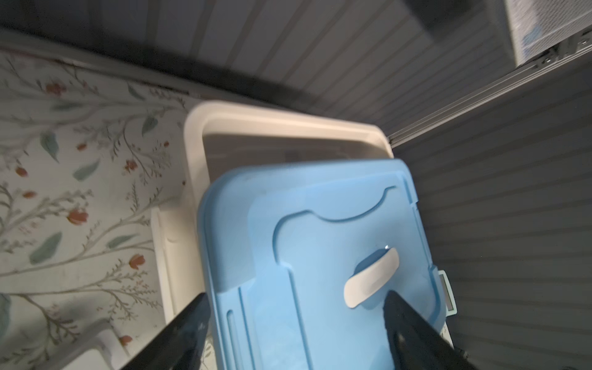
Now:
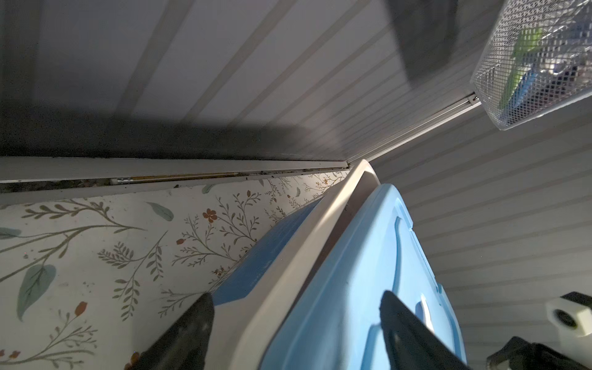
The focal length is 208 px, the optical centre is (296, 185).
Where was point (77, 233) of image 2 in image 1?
[169, 109]
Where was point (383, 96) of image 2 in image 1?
[401, 48]
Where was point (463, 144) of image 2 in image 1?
[526, 117]
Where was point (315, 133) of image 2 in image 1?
[339, 86]
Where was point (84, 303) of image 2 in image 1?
[168, 143]
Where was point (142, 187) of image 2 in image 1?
[205, 99]
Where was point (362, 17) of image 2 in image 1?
out of view
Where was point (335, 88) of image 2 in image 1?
[344, 34]
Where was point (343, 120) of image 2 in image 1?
[365, 74]
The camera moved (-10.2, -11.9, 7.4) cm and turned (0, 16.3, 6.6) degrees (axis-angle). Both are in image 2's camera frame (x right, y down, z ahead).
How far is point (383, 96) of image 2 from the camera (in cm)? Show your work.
In image 1: (401, 48)
Lens distortion: small, but non-square pixels can throw off triangulation
Estimated depth ~ 37.5 cm
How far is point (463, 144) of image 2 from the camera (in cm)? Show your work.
In image 1: (526, 117)
Lens distortion: small
Without the rotation = (526, 117) rotated by (0, -16.3, -6.6) degrees = (417, 114)
Disparity in x = 417 - 463 = -46 px
Pixels from centre = 417 - 296 = 121 px
Depth = (focal length * move right - pixels from centre * move ahead) / disparity = (208 * (-10.2) - 121 * 7.4) / (-46) = (-2121.6 - 895.4) / (-46) = -3017 / (-46) = 65.6 cm
